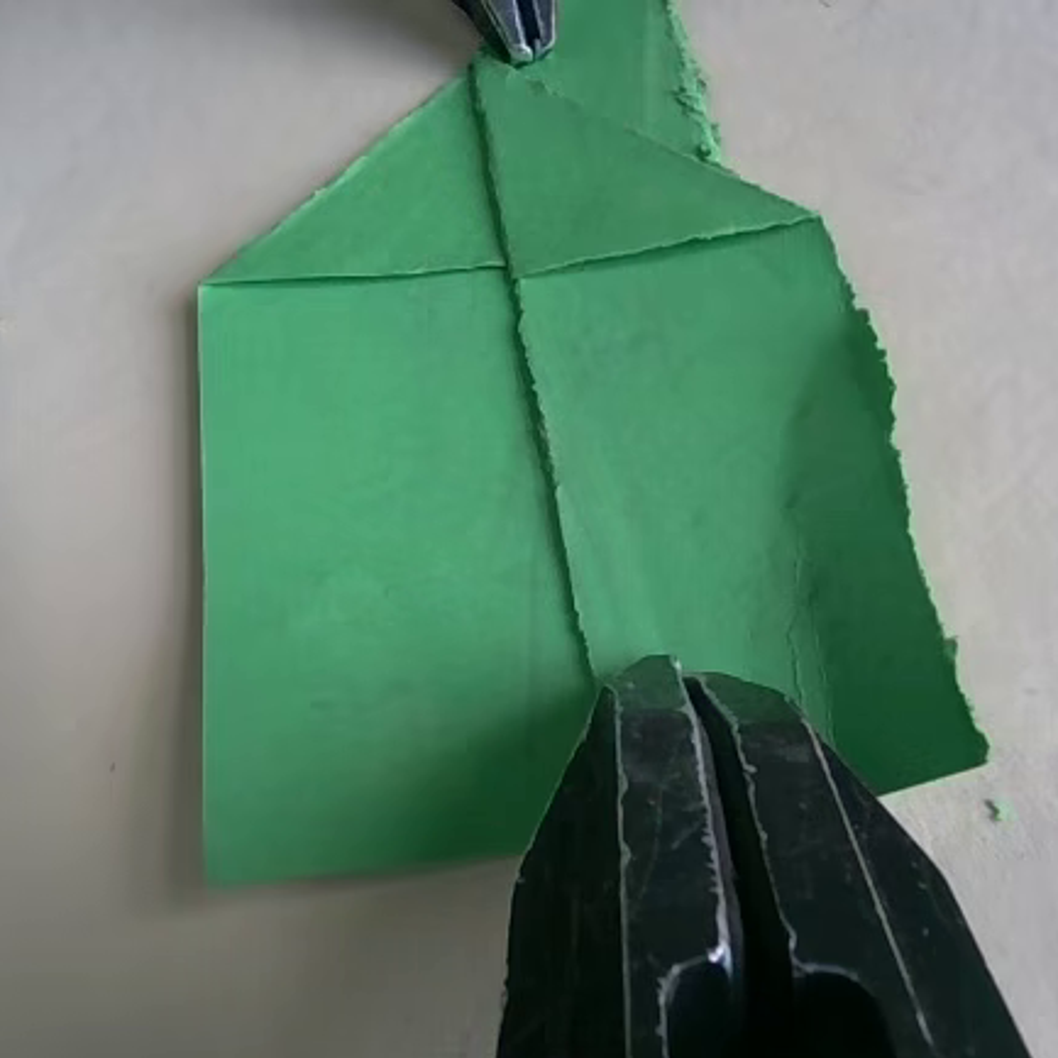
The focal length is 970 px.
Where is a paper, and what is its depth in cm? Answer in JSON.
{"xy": [543, 384], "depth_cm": 12.3}
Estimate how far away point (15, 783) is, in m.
0.106
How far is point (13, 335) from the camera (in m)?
0.127
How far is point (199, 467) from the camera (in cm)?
11.9
